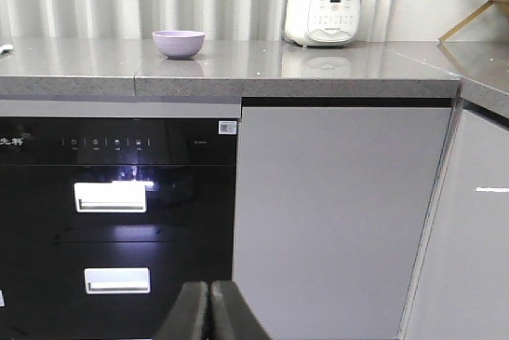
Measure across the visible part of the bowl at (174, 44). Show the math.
Physical span ≈ 11.4 cm
Edges: (155, 44), (202, 44)
Apparent span = 202 - 155 = 47 px
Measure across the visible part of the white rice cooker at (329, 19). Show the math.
Physical span ≈ 22.4 cm
Edges: (285, 19), (358, 19)
Apparent span = 358 - 285 = 73 px
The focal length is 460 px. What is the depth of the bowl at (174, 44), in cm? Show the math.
Depth = focal length × physical span / apparent span = 460 × 11.4 / 47 = 111.6 cm
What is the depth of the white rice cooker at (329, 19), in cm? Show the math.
Depth = focal length × physical span / apparent span = 460 × 22.4 / 73 = 141.2 cm
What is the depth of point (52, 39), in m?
1.45
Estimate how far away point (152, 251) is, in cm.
115.4
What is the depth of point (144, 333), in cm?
127.3
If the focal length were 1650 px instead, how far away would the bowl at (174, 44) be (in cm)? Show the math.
Depth = focal length × physical span / apparent span = 1650 × 11.4 / 47 = 400.2 cm
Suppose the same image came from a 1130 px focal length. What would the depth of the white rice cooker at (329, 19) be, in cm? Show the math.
Depth = focal length × physical span / apparent span = 1130 × 22.4 / 73 = 346.7 cm
